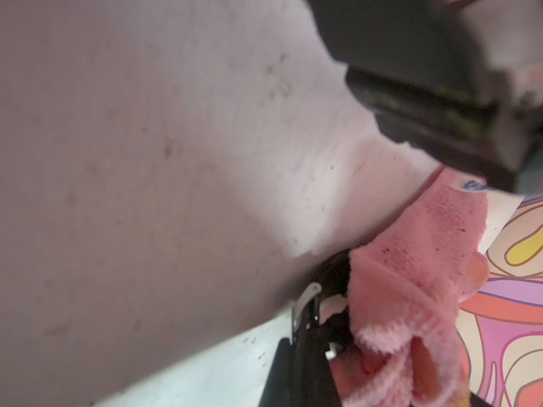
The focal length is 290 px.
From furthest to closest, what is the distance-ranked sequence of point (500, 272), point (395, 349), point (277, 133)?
1. point (500, 272)
2. point (395, 349)
3. point (277, 133)

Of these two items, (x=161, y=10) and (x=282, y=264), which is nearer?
(x=161, y=10)

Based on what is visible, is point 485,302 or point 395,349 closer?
point 395,349

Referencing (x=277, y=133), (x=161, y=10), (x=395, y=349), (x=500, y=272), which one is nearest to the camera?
(x=161, y=10)

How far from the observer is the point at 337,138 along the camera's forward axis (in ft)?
0.242

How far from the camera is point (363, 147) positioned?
0.083m

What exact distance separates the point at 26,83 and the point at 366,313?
94 mm

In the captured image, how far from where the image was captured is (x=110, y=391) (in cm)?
7.4

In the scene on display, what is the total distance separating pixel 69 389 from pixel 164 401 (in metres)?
0.033

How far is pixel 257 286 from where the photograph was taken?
0.088 meters

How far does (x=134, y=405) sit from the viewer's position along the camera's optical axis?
0.083m

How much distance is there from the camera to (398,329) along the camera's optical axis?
85mm

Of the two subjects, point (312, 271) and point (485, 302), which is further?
point (485, 302)

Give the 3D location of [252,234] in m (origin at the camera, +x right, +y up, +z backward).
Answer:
(-0.004, -0.007, -0.074)

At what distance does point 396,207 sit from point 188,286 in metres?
0.093

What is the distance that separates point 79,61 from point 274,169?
39 millimetres

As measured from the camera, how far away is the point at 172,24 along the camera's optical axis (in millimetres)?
40

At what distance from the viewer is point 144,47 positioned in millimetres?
40

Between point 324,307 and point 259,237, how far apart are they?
5.4 cm

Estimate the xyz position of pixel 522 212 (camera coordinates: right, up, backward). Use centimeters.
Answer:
(44.5, -1.5, -47.0)

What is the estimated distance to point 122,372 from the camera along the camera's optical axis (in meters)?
0.073

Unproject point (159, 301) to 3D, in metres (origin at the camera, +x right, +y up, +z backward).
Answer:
(-0.025, -0.021, -0.068)
